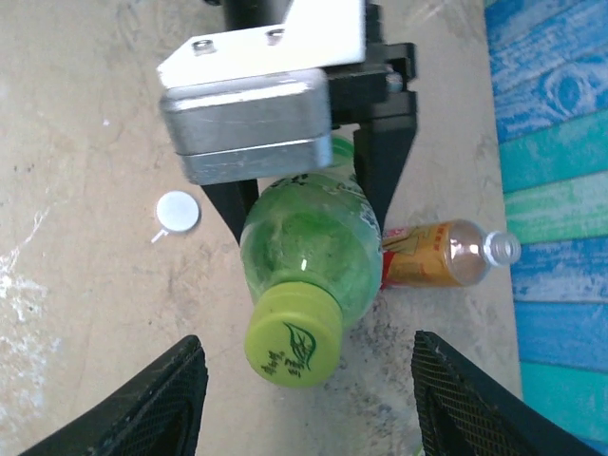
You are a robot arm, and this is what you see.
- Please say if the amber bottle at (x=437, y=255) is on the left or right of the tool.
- I'd say right.
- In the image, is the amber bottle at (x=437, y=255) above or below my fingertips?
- The amber bottle at (x=437, y=255) appears above the fingertips in the image.
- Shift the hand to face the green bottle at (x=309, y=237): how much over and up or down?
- Translate 0.0 cm to the left and 0.6 cm up.
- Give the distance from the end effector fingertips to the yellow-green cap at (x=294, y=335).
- Close to 1.4 cm.
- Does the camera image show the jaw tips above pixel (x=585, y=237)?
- No.
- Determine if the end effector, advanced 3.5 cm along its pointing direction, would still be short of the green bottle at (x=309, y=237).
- yes
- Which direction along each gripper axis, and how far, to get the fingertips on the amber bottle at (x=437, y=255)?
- In the end effector's own frame, reaching the amber bottle at (x=437, y=255) takes a move of 12.0 cm to the right, 11.2 cm down and 22.6 cm forward.
